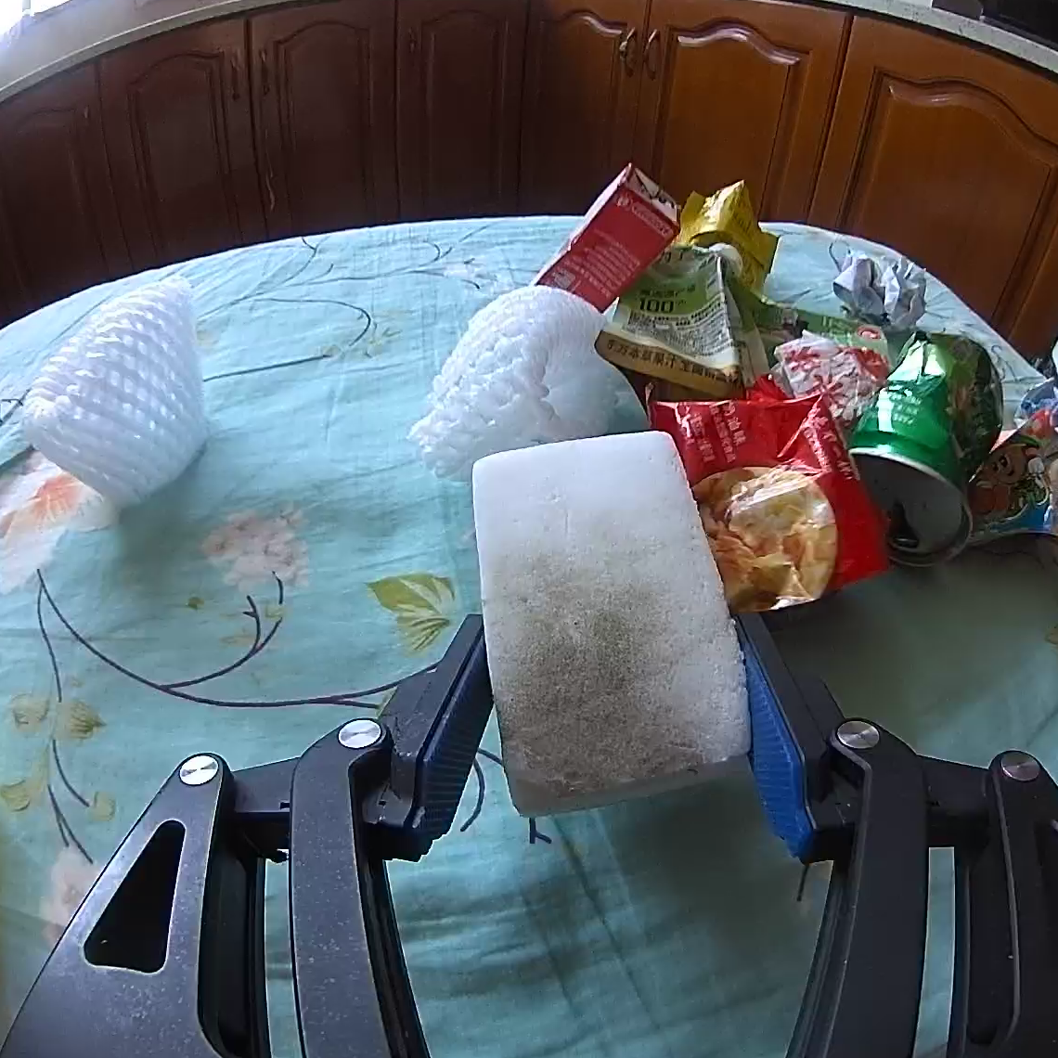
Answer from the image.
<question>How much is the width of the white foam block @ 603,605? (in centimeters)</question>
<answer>4.3 centimeters</answer>
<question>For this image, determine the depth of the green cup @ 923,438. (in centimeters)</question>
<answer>Maybe 15.5 centimeters.</answer>
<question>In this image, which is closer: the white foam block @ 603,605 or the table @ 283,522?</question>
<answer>The white foam block is nearer.</answer>
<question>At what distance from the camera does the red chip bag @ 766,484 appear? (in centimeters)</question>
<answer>Around 15.2 centimeters.</answer>
